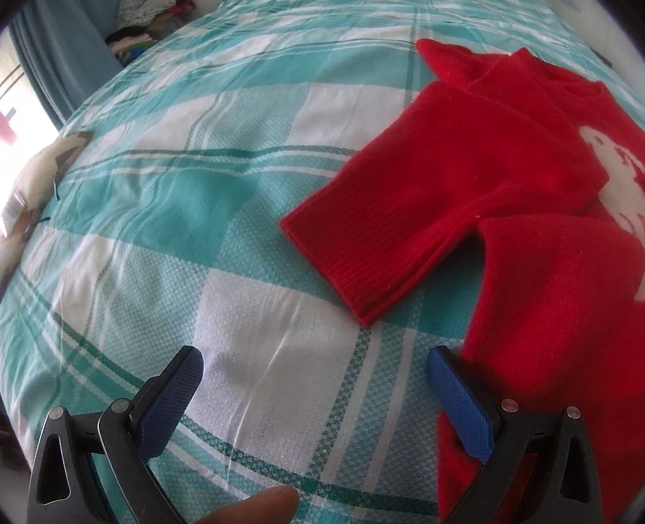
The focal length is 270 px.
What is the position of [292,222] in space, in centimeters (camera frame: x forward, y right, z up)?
(12.4, -1.4, 1.9)

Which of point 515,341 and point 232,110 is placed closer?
point 515,341

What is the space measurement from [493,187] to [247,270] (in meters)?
0.128

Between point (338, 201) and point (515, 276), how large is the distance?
8.6cm

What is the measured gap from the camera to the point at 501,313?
83 millimetres

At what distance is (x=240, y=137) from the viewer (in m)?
0.173

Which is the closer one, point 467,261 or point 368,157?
point 467,261

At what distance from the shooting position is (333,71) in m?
0.184

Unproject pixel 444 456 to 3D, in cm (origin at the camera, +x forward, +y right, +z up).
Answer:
(7.0, 4.5, -7.0)

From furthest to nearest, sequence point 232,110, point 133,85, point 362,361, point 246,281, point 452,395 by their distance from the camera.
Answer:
point 133,85, point 232,110, point 246,281, point 362,361, point 452,395

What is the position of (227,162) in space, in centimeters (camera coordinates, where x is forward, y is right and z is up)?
(16.4, -6.4, 6.8)

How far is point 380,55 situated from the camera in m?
0.183

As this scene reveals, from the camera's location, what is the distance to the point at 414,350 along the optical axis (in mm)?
97

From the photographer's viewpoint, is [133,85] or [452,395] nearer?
[452,395]

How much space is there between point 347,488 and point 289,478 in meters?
0.022

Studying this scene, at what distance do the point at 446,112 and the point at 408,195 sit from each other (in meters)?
0.059

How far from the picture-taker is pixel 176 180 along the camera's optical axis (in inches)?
6.43

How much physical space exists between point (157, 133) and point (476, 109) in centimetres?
26.5

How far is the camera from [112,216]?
0.164 m

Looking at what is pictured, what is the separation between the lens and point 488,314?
85mm

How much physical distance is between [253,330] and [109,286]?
0.375 ft

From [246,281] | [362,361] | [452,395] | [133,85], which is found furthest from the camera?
[133,85]

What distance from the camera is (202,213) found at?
141 millimetres
